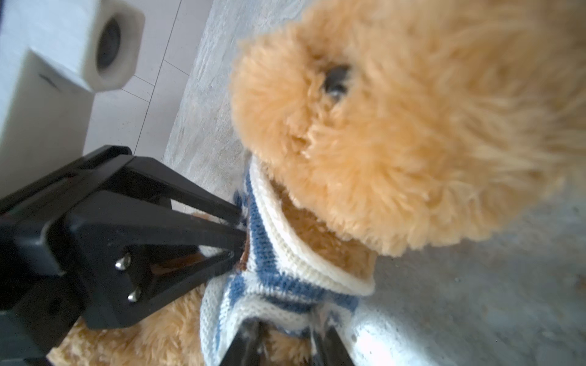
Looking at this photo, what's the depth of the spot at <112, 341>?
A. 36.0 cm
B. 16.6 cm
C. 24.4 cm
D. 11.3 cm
D
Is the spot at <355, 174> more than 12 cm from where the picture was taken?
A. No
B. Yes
A
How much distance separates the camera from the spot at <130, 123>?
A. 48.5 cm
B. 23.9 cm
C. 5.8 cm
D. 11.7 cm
A
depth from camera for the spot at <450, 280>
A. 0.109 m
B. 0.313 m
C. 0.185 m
A
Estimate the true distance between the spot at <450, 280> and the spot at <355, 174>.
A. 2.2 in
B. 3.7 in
B
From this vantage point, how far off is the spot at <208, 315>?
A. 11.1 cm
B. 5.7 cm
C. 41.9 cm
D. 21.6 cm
A
